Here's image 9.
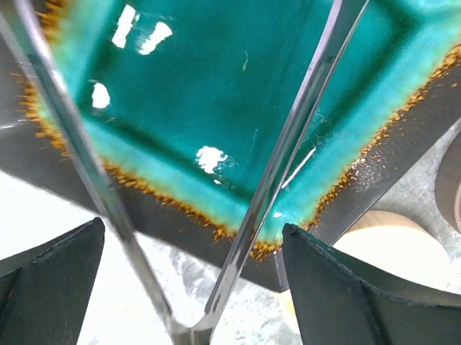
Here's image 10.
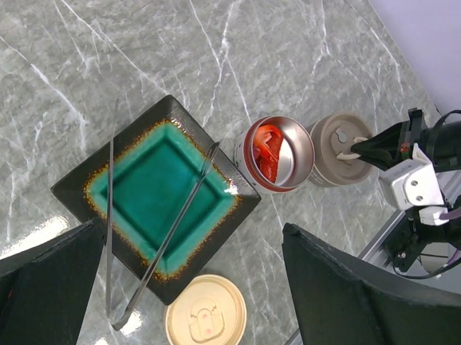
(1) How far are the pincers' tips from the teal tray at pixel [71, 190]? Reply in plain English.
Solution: 277 millimeters in a straight line.
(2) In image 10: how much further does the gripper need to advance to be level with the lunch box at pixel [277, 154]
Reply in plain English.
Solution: 272 millimeters from the fingertips.
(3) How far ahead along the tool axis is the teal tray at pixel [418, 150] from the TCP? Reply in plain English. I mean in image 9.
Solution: About 40 millimeters.
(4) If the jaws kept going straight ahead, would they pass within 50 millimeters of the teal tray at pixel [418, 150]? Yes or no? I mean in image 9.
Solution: No
